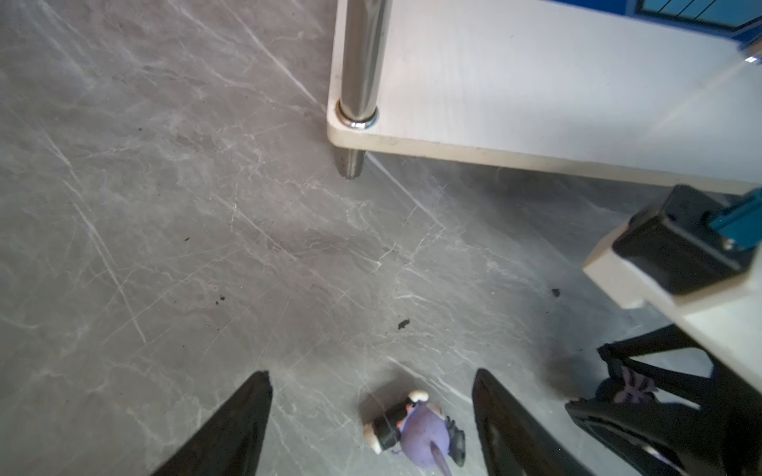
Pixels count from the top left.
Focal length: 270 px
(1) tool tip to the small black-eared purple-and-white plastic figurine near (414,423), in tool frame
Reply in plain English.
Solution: Estimate: 27 mm right, 80 mm down and 33 mm forward.
